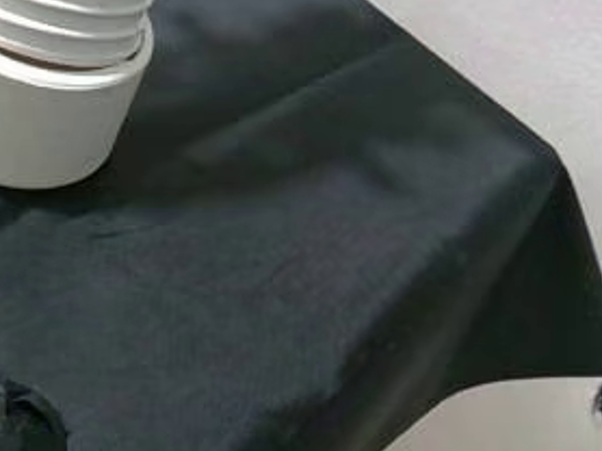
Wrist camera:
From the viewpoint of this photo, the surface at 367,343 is 291 millimetres away.
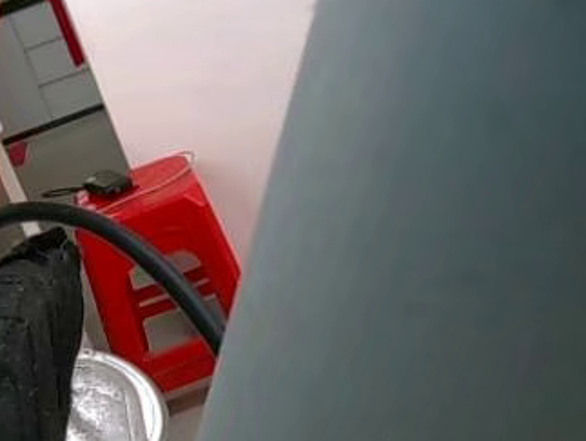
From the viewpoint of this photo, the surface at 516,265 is 52 millimetres away.
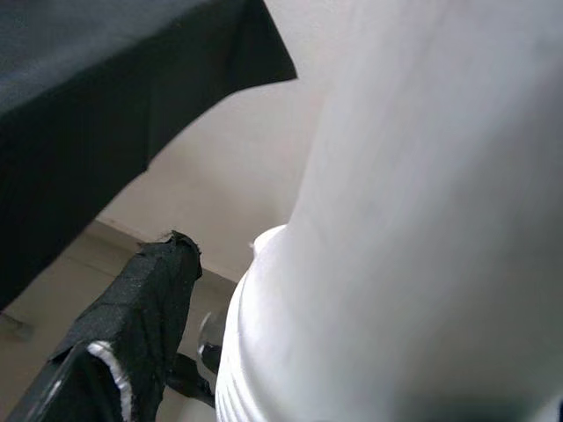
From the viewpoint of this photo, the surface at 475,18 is 90 millimetres away.
